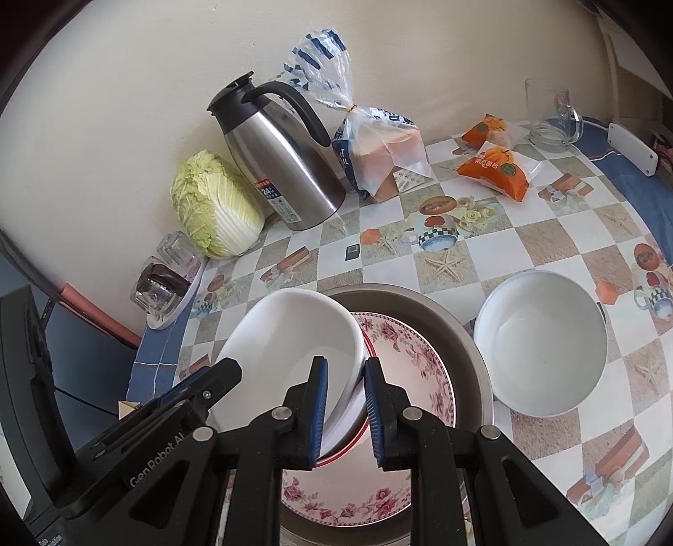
### What distance is there between pixel (x=159, y=258) and pixel (x=540, y=301)? Measure in millimetres. A rough figure will do.
Approximately 802 mm

### What's the z-distance of pixel (x=540, y=301) from the camera? Measure in millimetres. A rough figure will do.
Approximately 170 mm

### Please estimate how far pixel (x=366, y=95) lies from pixel (x=426, y=135). Measure in millimetres. A rough figure will do.
Approximately 138 mm

### From the camera's point of view, how much farther is pixel (x=278, y=83) than pixel (x=533, y=385)? Measure in millimetres. A rough figure will do.
Approximately 76 mm

### what depth is pixel (x=159, y=258) at
Measure in millimetres. A rough figure will do.
Approximately 587 mm

### Find the real distance, not the image one, between pixel (x=523, y=354) and pixel (x=278, y=83). Measure in millimetres. A rough figure will do.
Approximately 407 mm

